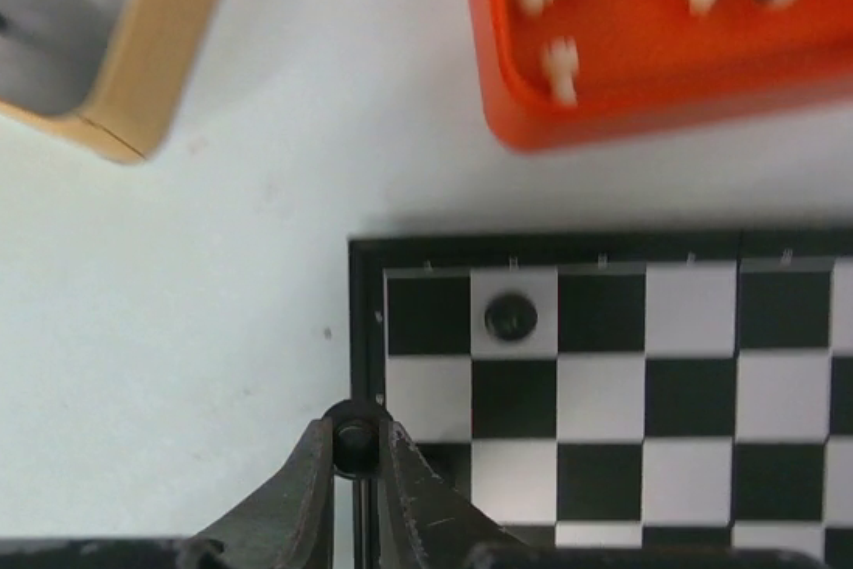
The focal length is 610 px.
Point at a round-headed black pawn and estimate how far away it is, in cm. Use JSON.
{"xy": [508, 319], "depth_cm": 24.8}
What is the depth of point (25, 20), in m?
0.276
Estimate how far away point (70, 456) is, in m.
0.297
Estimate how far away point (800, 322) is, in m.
0.241
